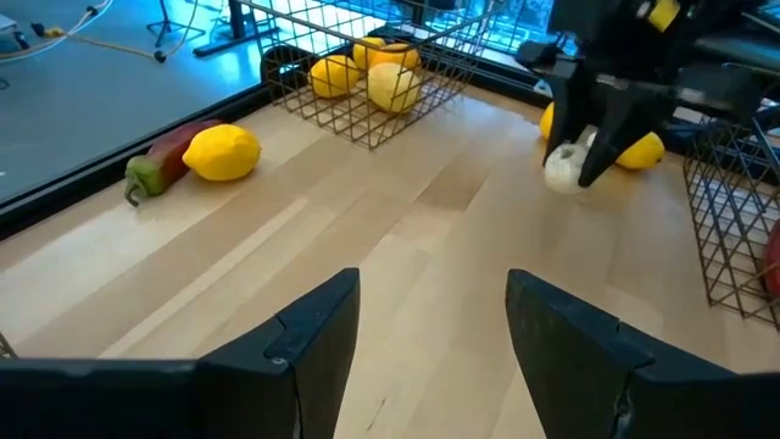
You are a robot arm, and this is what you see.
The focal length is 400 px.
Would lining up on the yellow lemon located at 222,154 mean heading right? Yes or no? no
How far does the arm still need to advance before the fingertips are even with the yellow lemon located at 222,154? approx. 257 mm
